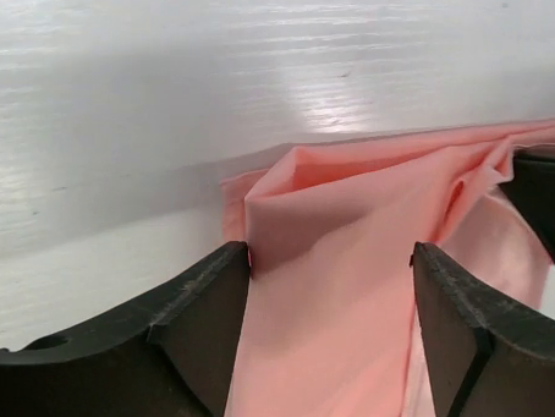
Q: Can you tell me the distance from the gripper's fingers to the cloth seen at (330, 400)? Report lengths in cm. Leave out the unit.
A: 11
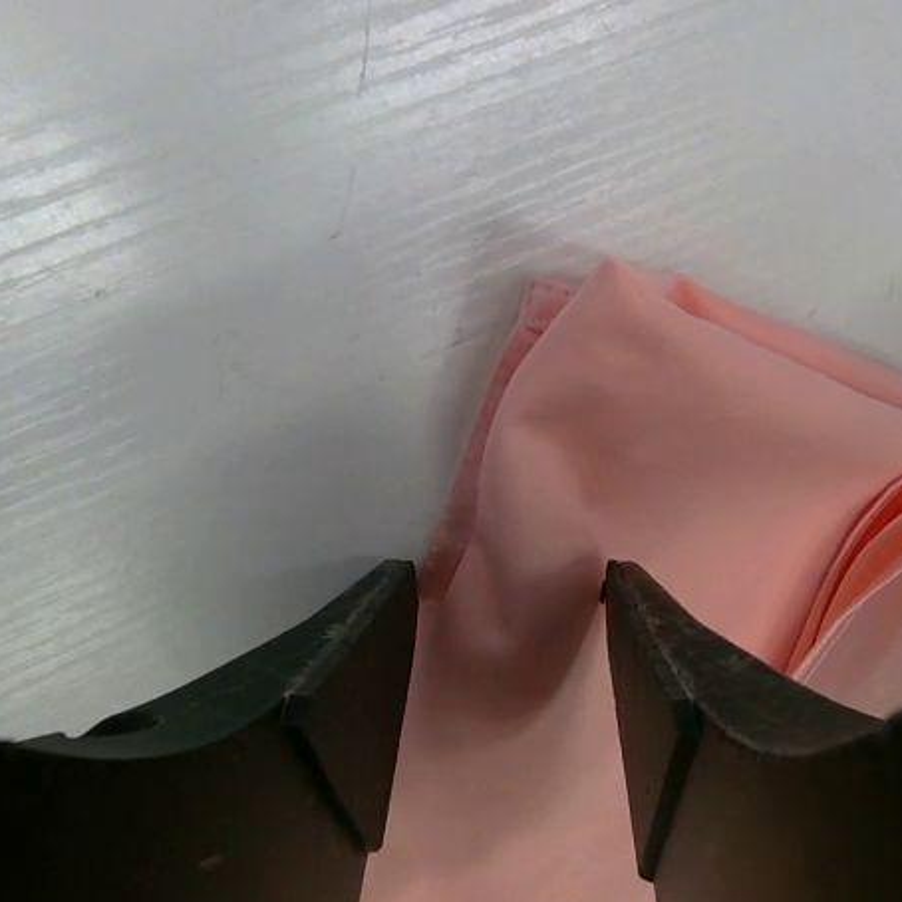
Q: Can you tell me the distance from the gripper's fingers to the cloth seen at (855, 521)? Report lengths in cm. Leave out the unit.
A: 9
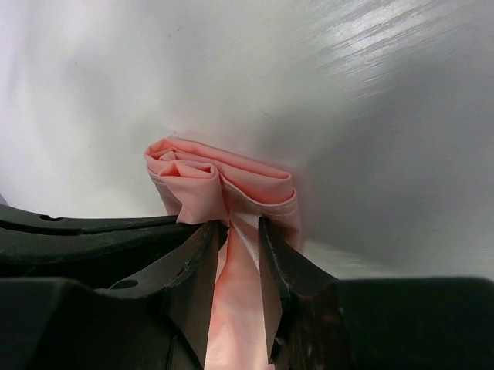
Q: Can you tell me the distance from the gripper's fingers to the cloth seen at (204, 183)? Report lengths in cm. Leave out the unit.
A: 3
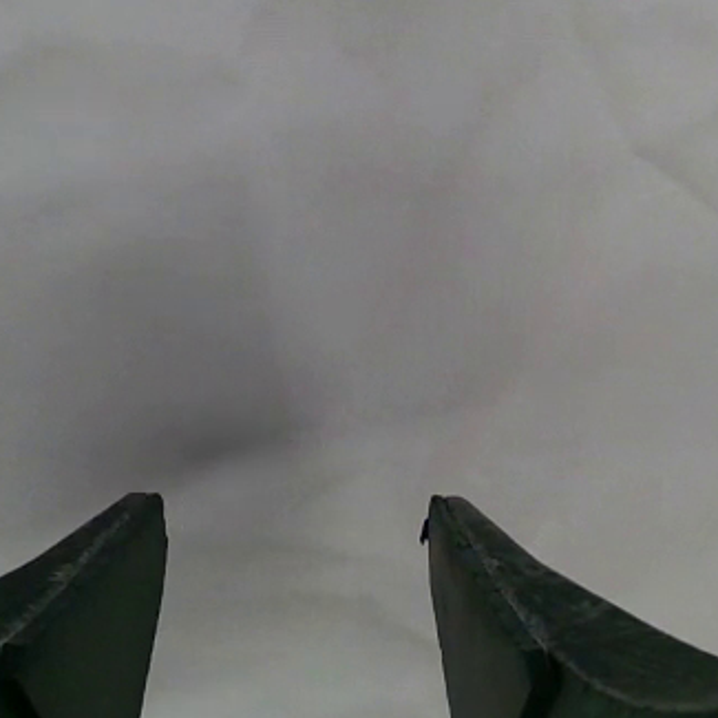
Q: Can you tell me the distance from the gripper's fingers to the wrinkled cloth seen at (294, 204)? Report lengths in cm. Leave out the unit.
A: 5
